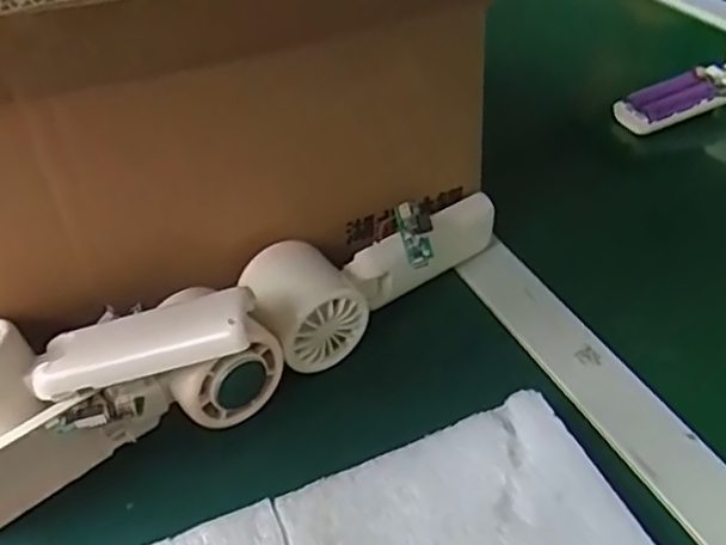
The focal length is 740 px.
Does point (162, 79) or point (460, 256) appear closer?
point (162, 79)

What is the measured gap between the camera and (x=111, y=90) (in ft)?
1.074

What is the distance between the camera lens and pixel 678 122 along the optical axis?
0.606 metres

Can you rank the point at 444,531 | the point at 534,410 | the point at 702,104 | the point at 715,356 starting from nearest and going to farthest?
1. the point at 444,531
2. the point at 534,410
3. the point at 702,104
4. the point at 715,356

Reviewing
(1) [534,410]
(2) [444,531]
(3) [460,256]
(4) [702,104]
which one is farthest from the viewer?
(4) [702,104]

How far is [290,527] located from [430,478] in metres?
0.067

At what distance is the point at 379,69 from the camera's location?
382 mm

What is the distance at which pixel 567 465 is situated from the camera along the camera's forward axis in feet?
1.114

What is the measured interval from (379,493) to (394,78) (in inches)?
8.23

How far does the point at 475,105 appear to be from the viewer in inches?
16.90

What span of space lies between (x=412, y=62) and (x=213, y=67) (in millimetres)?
107

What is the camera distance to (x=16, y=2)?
227 millimetres

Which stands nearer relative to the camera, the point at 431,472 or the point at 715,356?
the point at 431,472

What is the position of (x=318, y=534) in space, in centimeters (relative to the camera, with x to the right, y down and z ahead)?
(-1.9, 11.4, 32.3)

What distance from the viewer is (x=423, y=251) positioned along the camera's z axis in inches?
16.48

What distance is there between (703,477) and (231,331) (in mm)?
234

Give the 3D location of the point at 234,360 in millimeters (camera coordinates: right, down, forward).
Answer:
(-62, 42, 359)

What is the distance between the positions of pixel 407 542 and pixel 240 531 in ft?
0.243

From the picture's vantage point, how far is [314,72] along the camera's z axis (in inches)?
14.44

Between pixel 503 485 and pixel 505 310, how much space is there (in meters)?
0.136

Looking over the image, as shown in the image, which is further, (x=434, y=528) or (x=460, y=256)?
(x=460, y=256)

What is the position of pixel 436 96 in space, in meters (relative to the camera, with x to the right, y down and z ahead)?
(0.041, -0.097, 0.411)

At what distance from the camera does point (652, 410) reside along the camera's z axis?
1.250 feet
